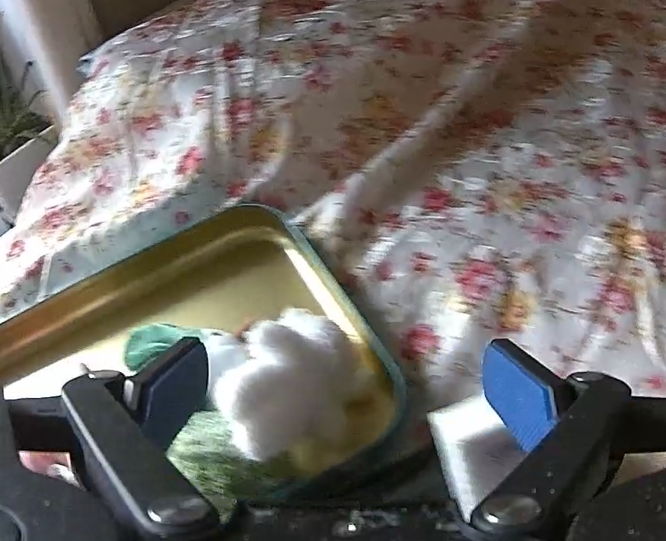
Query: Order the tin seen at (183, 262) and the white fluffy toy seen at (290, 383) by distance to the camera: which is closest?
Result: Of the two, the tin seen at (183, 262) and the white fluffy toy seen at (290, 383), the one nearest the camera is the white fluffy toy.
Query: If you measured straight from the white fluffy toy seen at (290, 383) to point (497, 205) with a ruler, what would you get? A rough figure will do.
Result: As the crow flies, the white fluffy toy seen at (290, 383) to point (497, 205) is 20 cm.
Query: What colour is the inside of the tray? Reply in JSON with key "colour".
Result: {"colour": "gold"}
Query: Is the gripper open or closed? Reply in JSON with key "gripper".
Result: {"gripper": "open"}
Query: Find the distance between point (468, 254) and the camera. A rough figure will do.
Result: Point (468, 254) appears at a camera distance of 37 cm.
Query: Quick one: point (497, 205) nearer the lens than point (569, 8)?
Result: Yes
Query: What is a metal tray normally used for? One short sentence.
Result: It is normally used for holding or carrying things.
